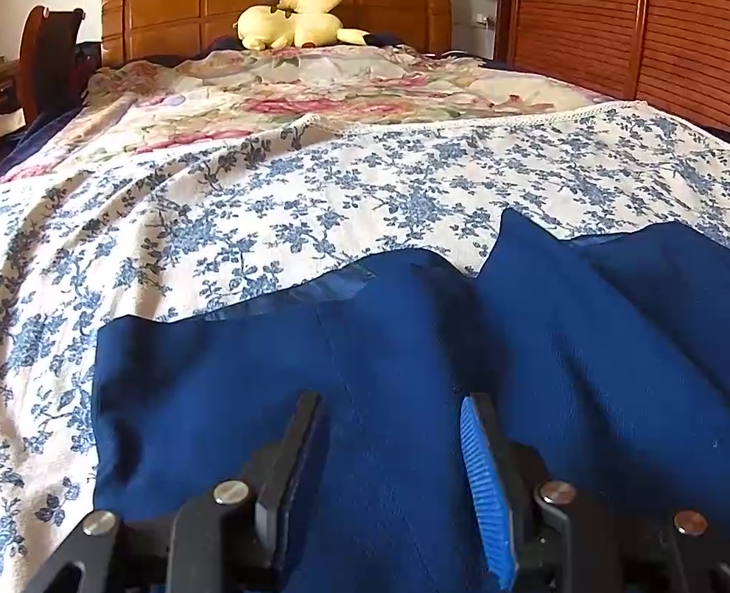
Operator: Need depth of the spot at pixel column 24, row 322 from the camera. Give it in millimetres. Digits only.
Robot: 277
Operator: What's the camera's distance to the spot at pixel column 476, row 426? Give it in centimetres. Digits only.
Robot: 9.8
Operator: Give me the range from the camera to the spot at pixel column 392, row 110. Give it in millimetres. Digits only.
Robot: 826
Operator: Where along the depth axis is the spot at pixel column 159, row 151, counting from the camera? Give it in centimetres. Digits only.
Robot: 62.2
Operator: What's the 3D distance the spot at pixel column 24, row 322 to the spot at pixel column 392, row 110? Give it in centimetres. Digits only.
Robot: 73.9
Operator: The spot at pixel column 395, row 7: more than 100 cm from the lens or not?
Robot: yes
